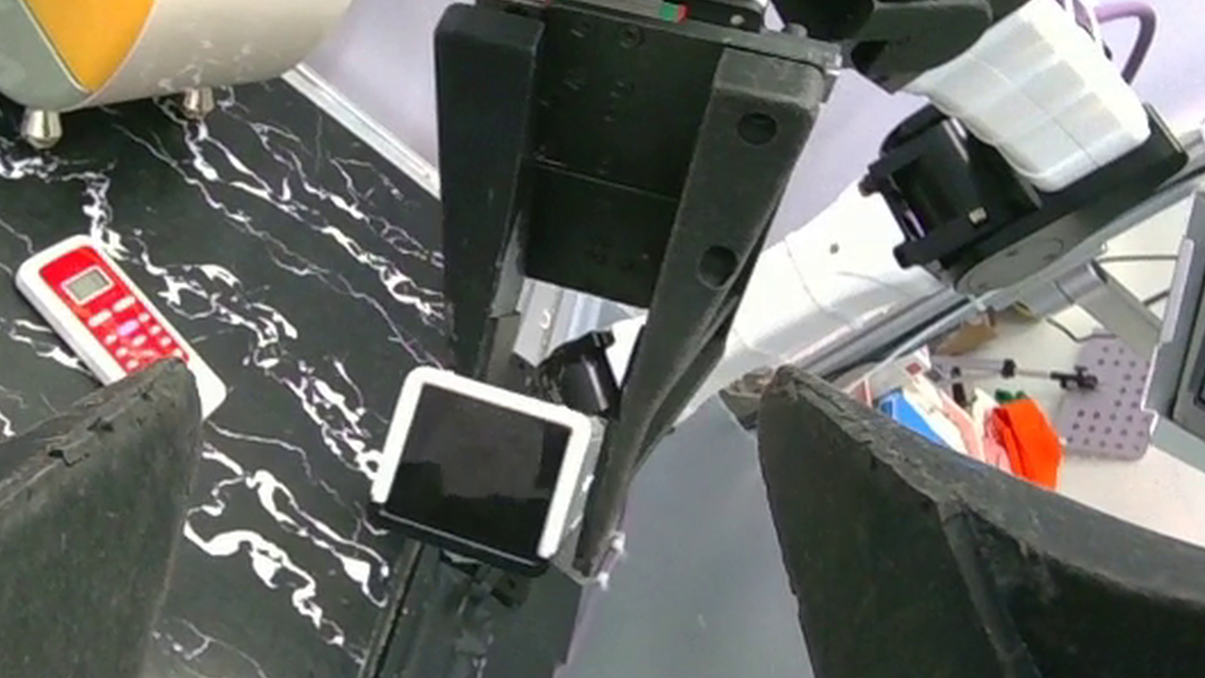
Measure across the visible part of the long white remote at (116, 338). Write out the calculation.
Real span ≈ 5.3 cm
Endpoints: (87, 365), (154, 305)
Span in pixels = √((154 − 87)² + (365 − 305)²) = 90 px
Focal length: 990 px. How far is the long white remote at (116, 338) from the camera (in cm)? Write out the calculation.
Distance = focal length × real span ÷ span in pixels = 990 × 5.3 ÷ 90 = 58.3 cm
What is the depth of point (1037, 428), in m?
2.593
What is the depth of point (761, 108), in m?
0.194
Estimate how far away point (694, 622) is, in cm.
77.0
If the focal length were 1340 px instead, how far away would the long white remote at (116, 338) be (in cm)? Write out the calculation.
Distance = focal length × real span ÷ span in pixels = 1340 × 5.3 ÷ 90 = 78.9 cm
